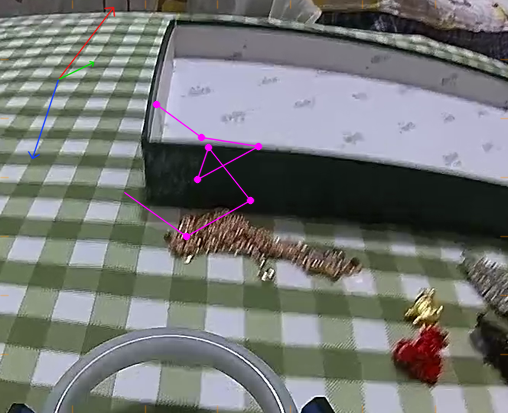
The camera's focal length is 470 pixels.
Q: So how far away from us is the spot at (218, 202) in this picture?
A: 21.9 centimeters
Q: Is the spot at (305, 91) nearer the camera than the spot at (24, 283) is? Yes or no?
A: No
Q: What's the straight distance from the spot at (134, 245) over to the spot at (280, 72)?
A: 22.8 centimeters
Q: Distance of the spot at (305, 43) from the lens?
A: 38.0 centimeters
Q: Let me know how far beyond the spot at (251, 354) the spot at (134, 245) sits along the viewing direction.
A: 7.1 centimeters
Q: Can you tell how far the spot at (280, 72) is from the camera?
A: 37.2 centimeters
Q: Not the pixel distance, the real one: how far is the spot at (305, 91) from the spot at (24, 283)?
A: 25.1 centimeters
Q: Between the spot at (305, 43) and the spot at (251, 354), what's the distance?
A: 31.4 centimeters
